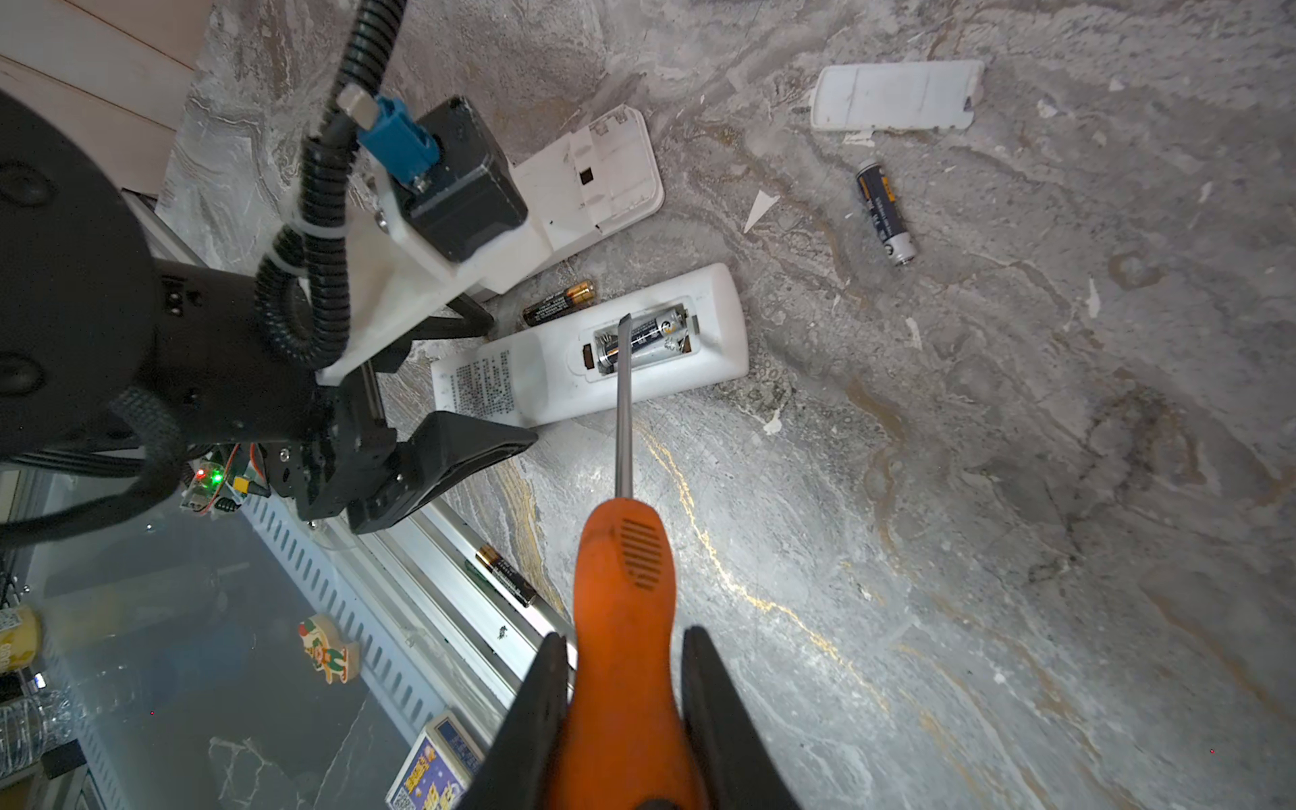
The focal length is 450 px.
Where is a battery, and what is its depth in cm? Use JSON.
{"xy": [875, 187], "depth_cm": 18.2}
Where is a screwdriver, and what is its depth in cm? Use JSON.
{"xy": [623, 761], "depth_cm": 6.2}
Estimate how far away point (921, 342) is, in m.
0.18
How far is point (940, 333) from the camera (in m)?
0.18
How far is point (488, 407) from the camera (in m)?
0.25
